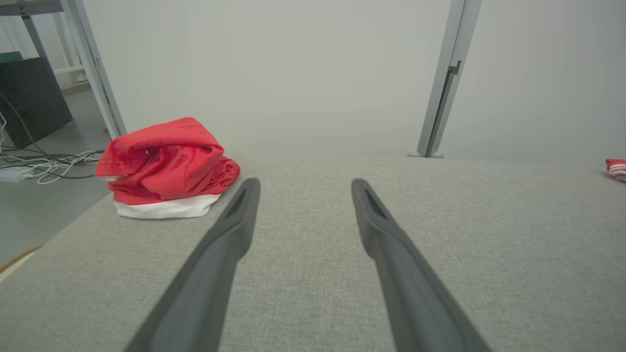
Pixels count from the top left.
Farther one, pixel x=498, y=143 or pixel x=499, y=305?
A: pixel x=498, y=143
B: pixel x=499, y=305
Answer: A: pixel x=498, y=143
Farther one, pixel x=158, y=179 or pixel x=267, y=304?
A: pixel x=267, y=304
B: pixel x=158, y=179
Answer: B: pixel x=158, y=179
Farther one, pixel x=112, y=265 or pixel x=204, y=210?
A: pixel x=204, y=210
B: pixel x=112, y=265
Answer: A: pixel x=204, y=210
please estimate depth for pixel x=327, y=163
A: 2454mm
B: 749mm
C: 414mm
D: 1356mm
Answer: C: 414mm
